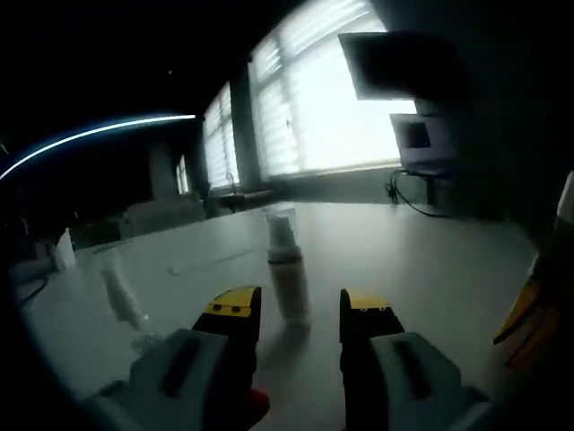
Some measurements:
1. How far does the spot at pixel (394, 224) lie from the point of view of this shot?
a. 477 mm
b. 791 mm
a. 477 mm
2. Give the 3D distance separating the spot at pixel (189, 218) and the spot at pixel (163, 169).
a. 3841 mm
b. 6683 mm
a. 3841 mm
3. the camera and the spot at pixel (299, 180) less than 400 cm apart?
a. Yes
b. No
a. Yes
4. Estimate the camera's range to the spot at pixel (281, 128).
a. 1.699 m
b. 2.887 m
a. 1.699 m
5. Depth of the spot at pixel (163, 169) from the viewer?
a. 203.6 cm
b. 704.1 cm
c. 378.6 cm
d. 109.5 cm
c. 378.6 cm
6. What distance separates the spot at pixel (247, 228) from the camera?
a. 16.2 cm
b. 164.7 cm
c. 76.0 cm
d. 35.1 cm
c. 76.0 cm
